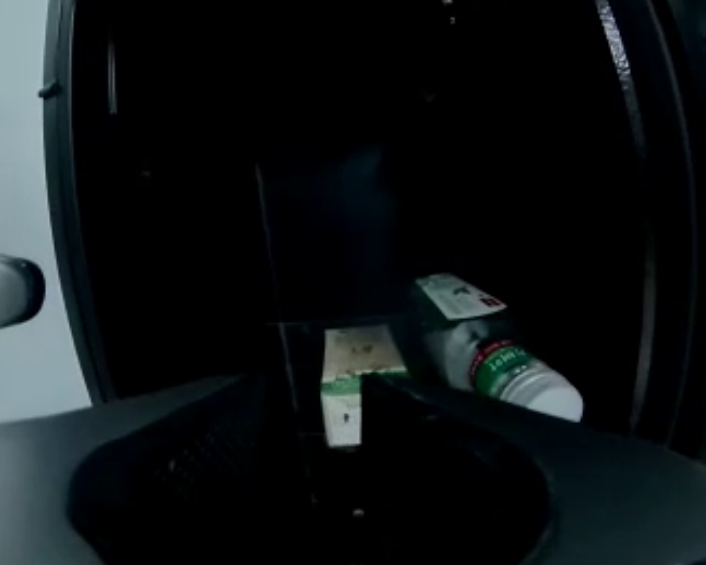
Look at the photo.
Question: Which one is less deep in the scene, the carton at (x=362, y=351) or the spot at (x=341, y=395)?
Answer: spot at (x=341, y=395)

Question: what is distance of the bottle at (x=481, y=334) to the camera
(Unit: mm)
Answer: 210

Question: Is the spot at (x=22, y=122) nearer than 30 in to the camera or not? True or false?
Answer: true

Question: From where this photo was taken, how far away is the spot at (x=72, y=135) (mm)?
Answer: 157

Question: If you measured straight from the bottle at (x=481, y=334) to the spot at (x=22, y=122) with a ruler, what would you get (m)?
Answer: 0.708

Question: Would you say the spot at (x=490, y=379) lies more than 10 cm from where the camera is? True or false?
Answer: true

